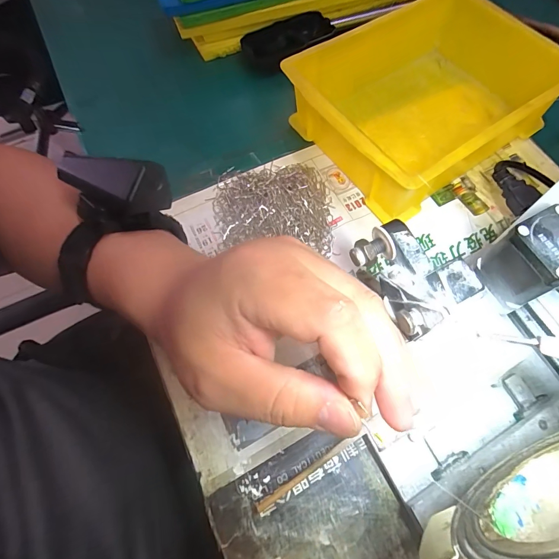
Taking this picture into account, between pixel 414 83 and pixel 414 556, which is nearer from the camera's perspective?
pixel 414 556

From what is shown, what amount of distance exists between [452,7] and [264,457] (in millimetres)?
477

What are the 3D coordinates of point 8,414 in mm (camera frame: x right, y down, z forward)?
(-188, 93, 275)

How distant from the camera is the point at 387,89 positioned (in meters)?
0.381

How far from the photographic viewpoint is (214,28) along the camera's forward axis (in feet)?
1.276

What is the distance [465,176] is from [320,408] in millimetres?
306

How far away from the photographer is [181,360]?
0.155m

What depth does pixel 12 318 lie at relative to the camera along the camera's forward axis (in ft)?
1.523

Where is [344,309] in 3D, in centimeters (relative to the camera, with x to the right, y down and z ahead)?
(2.4, 1.0, 12.7)

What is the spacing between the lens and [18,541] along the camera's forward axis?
0.244 meters

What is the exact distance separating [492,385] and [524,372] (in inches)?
1.13

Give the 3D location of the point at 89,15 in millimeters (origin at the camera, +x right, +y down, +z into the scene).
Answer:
(-249, -352, 463)

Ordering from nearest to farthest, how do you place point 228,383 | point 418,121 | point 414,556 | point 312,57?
1. point 228,383
2. point 414,556
3. point 312,57
4. point 418,121

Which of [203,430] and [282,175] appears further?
[282,175]

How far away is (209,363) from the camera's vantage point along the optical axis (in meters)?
0.150

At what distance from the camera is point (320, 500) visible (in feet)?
0.820

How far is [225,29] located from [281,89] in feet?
0.324

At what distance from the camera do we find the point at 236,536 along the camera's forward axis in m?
0.247

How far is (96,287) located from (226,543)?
184 mm

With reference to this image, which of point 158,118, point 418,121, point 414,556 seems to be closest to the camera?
point 414,556

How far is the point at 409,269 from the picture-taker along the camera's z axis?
17.0 centimetres

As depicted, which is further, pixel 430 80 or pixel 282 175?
pixel 430 80

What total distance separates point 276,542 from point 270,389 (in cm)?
16.3
